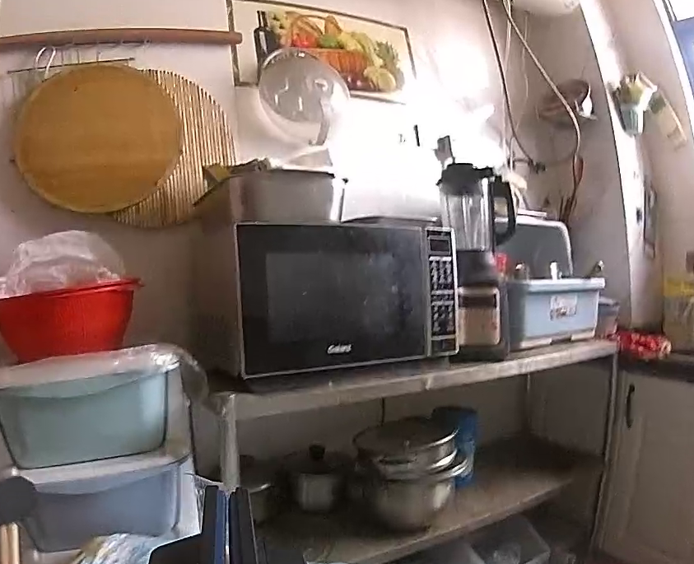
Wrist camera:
Checking: how far is the spot at <75, 550> from my camera right now, in centimeters? 67 cm
At what distance from the camera does the spot at <569, 357> appear, in centimeters? 121 cm
Is the gap between the camera and the spot at <612, 230> smaller than 370 cm? yes
Checking: how far is the spot at <385, 379> from my camera right now, in centimeters? 91 cm
How far away from the viewer does the spot at <339, 491> sit, in centimeters? 110 cm
What's nearer the camera in this picture, the spot at <530, 368> or the spot at <633, 438>? the spot at <530, 368>
Estimate the true distance between the spot at <633, 438> and the spot at <569, 357>. In centimeters, please. 38 cm
